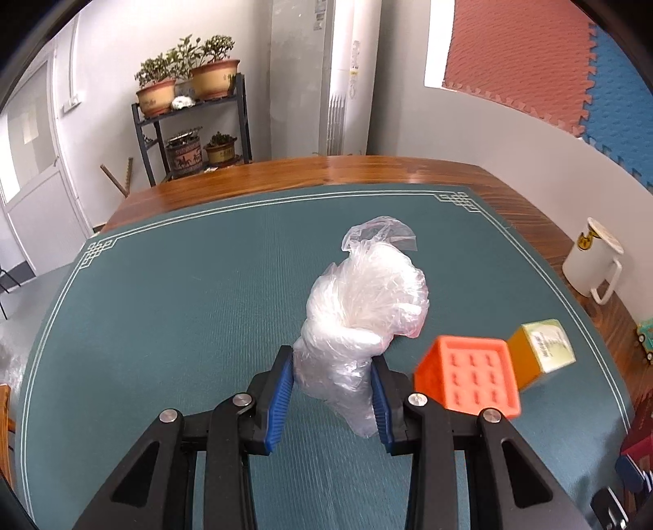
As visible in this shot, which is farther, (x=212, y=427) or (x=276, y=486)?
(x=276, y=486)

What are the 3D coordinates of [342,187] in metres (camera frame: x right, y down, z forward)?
(0.022, -0.163, 0.391)

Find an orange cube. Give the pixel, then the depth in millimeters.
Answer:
[469,376], 120 millimeters

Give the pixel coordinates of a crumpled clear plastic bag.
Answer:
(361, 321)

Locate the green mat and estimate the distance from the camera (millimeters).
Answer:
[163, 318], 203 millimeters

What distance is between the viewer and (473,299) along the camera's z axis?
0.229 meters

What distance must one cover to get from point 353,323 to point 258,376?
0.142 feet

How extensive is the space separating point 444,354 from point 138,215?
503 millimetres

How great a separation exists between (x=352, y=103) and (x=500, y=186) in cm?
79.8

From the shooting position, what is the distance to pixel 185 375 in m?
0.167

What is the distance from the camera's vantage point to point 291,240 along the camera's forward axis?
28.7 cm

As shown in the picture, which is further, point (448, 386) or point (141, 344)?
point (141, 344)

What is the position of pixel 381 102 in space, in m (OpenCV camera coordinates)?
(0.282, -0.993, 1.067)

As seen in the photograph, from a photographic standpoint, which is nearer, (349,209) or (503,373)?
(503,373)

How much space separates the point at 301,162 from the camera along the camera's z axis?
48.6 centimetres

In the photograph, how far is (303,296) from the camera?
0.749 feet

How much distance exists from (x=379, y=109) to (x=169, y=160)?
118.1cm

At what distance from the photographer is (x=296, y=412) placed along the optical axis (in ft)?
0.508

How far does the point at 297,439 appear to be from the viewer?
14.1 centimetres

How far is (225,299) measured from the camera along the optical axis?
224 mm
